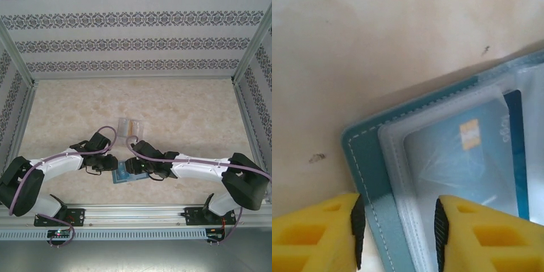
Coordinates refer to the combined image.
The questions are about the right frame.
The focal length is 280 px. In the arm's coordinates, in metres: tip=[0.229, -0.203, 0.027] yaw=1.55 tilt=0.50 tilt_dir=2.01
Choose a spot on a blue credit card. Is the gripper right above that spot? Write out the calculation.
Blue credit card: pixel (466, 160)
Going straight down, the gripper lands at: (389, 194)
Error right in the image ≈ 0.032 m
Error up in the image ≈ 0.009 m
Image right, in the arm's axes = (cos(yaw), sin(yaw)) = (cos(1.55), sin(1.55)) = (0.021, 1.000)
Image up, in the arm's axes = (-sin(yaw), cos(yaw)) = (-1.000, 0.021)
Move = error right × image right + error up × image up = 0.032 × (0.021, 1.000) + 0.009 × (-1.000, 0.021) = (-0.008, 0.032) m
New position = tip + move = (0.229, -0.203) + (-0.008, 0.032) = (0.221, -0.171) m
Length of the move = √((-0.008)² + 0.032²) = 0.033 m
Lined up (within 0.02 m)? 0.033 ≥ 0.02, so no
